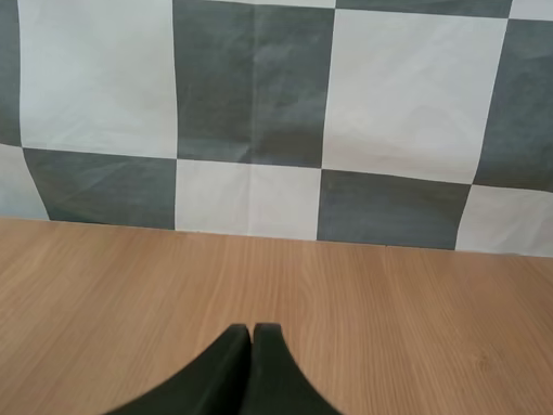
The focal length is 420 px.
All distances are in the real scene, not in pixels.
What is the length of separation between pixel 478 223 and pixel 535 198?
60mm

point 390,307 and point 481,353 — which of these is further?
point 390,307

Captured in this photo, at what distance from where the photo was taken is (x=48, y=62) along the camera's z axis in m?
0.441

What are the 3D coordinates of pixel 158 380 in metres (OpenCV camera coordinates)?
(-0.080, 0.118, 0.283)

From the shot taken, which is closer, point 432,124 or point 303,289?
point 303,289

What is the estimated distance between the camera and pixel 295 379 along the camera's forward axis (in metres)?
0.082

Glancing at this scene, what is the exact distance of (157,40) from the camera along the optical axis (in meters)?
0.428

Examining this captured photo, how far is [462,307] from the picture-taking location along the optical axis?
0.368 meters

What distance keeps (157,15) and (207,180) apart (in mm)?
167

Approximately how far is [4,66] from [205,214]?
0.248m

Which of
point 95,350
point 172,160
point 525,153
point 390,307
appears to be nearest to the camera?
point 95,350

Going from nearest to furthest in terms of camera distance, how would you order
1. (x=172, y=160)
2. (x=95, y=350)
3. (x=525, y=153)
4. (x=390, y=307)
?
(x=95, y=350), (x=390, y=307), (x=525, y=153), (x=172, y=160)

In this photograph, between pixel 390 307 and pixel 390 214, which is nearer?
pixel 390 307

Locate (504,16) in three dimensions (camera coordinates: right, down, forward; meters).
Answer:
(0.205, -0.172, 0.371)

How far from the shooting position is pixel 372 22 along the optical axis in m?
0.394

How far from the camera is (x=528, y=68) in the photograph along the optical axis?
0.378 metres

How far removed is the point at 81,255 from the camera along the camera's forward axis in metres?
0.419

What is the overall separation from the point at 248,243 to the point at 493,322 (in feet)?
0.816

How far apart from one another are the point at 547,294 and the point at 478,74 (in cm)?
22.3

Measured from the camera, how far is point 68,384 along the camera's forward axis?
0.278m

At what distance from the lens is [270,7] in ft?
1.337

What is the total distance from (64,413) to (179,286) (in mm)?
140

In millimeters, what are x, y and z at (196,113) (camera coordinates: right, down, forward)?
(-82, -98, 447)
